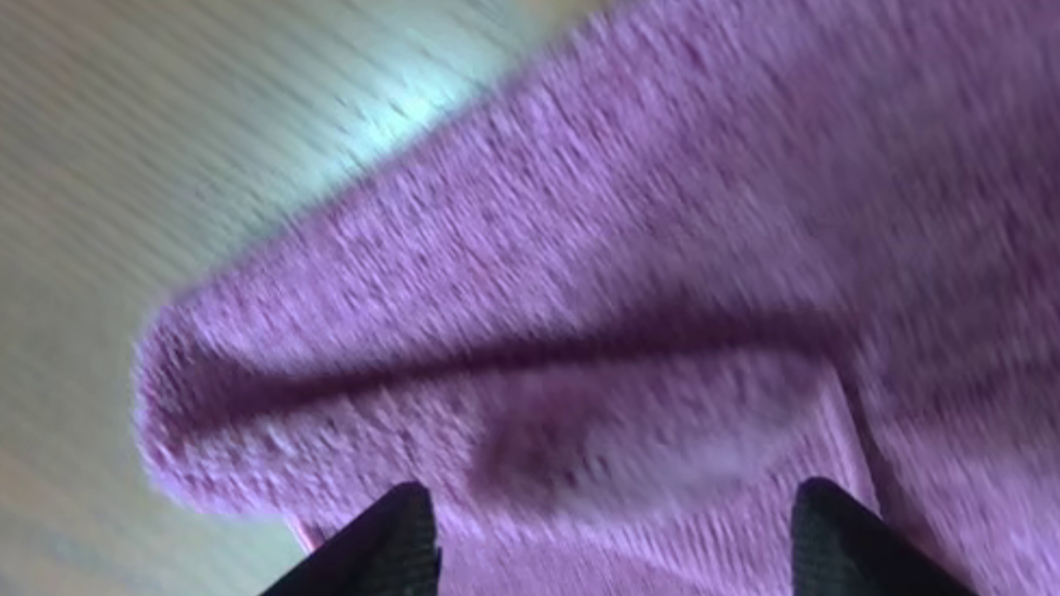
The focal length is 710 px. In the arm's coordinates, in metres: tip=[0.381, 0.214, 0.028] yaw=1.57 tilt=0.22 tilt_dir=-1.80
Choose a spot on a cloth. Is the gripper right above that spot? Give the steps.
Cloth: at (855, 232)
Spot straight below the gripper: (645, 403)
Offset right in the image ≈ 0.032 m
Offset up in the image ≈ 0.032 m
Image right, in the arm's axes = (cos(yaw), sin(yaw)) = (cos(1.57), sin(1.57)) = (0.001, 1.000)
Image up, in the arm's axes = (-sin(yaw), cos(yaw)) = (-1.000, 0.001)
Move = offset right × image right + offset up × image up = 0.032 × (0.001, 1.000) + 0.032 × (-1.000, 0.001) = (-0.032, 0.032) m
Goal = tip + move = (0.381, 0.214) + (-0.032, 0.032) = (0.349, 0.246) m
Distance to move = √((-0.032)² + 0.032²) = 0.045 m
Lined up (within 0.02 m)? 0.045 ≥ 0.02, so no
